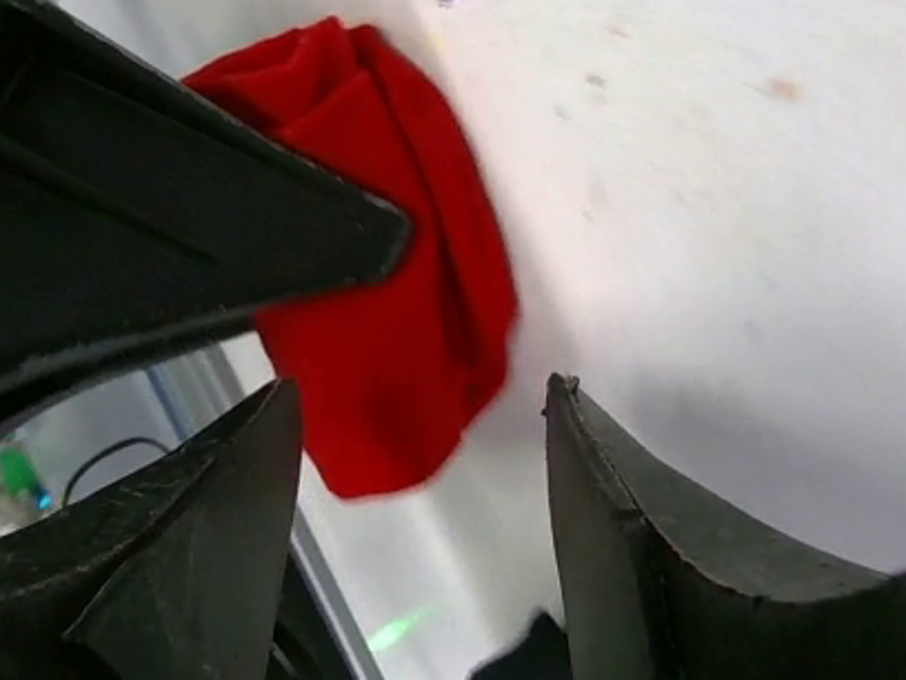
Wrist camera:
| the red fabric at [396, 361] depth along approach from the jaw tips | 1.5 centimetres |
